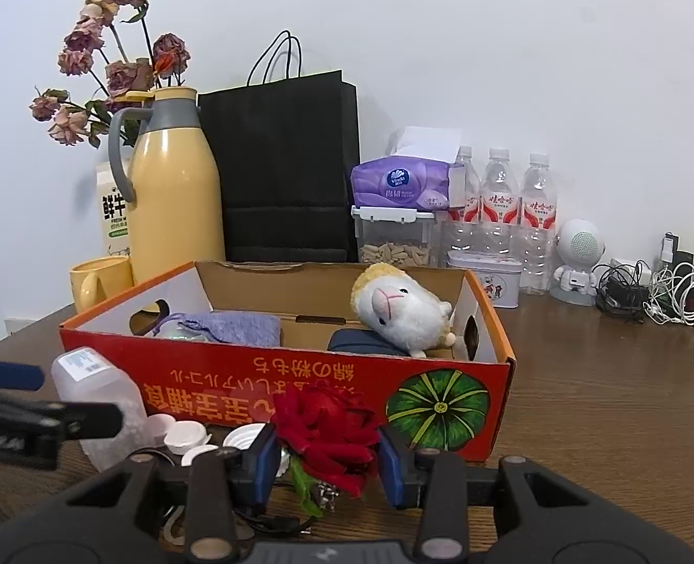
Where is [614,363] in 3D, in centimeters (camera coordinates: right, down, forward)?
(29.1, 7.5, 34.6)

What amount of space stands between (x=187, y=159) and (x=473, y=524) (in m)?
0.496

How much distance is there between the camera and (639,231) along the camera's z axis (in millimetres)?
552

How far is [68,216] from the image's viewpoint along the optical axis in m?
0.806

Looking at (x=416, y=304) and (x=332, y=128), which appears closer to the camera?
(x=416, y=304)

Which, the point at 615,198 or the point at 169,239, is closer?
the point at 169,239

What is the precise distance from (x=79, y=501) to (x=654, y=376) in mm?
462

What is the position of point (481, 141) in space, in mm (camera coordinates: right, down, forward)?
(218, -235, 586)

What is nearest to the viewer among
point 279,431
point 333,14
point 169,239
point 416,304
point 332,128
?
point 279,431

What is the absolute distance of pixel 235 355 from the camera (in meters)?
0.220

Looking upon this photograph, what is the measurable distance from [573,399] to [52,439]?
0.356 meters

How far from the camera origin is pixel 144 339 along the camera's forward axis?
0.755 feet

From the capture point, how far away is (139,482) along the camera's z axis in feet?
0.221

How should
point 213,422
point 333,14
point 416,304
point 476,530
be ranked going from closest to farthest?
point 476,530 → point 213,422 → point 416,304 → point 333,14

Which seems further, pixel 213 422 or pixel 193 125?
pixel 193 125

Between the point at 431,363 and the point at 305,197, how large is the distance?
41.1 centimetres

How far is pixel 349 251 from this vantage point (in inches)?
22.35

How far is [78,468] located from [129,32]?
87.9 centimetres

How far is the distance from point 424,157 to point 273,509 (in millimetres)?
480

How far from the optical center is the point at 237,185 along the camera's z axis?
1.929 feet

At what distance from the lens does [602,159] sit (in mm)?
541

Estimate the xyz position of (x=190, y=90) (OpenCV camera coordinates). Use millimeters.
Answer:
(-209, -273, 467)

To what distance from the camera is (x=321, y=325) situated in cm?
43.9
